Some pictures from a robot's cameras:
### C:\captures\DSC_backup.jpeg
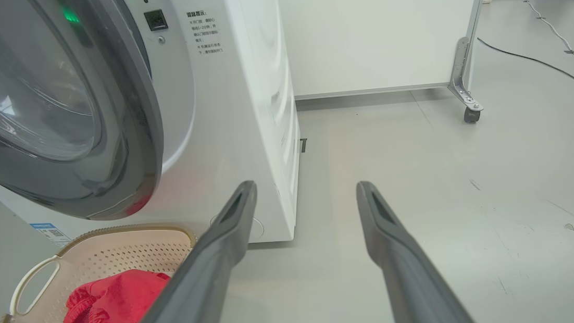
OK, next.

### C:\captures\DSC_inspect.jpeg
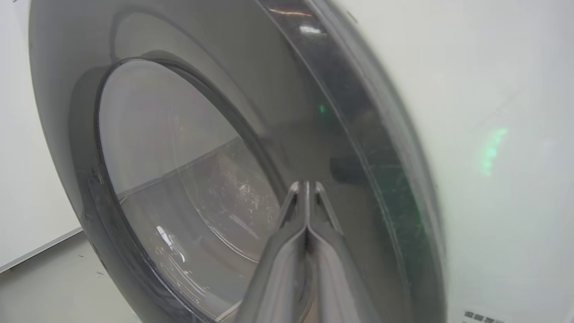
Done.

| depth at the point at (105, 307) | 0.67m |
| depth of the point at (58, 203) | 0.84m |
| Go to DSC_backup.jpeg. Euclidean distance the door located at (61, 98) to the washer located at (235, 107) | 0.27m |
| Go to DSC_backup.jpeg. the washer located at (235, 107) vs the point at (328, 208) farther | the point at (328, 208) |
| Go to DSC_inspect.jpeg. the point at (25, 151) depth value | 0.75m |
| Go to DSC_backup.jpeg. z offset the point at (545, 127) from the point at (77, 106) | 0.35m |
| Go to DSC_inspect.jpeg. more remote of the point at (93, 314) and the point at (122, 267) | the point at (93, 314) |
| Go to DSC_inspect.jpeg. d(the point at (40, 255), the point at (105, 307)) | 0.49m |
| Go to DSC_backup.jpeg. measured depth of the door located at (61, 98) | 0.39m |
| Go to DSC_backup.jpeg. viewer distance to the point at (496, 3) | 2.07m |
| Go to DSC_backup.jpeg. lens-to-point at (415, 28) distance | 0.78m |
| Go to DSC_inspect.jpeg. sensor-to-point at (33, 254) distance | 0.81m |
